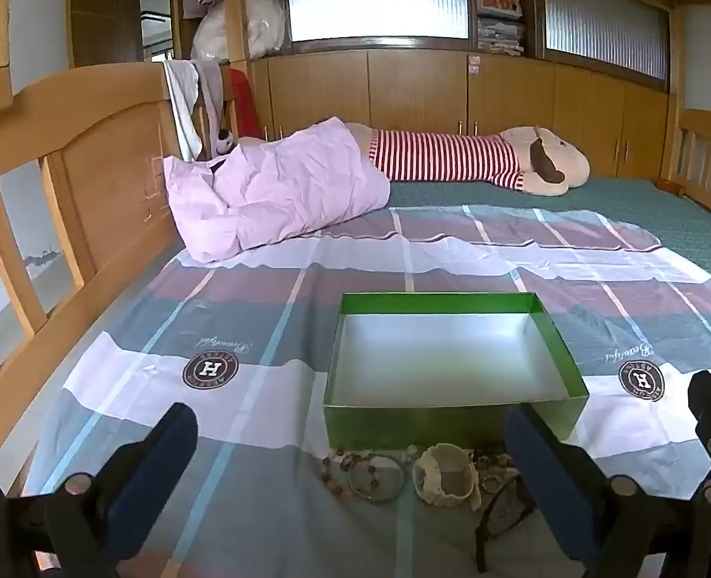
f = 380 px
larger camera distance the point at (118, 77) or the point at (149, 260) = point at (149, 260)
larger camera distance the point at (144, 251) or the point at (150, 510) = point at (144, 251)
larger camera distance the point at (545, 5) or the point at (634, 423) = point at (545, 5)
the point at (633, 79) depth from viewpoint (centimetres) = 119.6
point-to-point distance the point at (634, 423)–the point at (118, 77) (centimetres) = 101.0
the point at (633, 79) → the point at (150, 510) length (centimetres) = 202.5
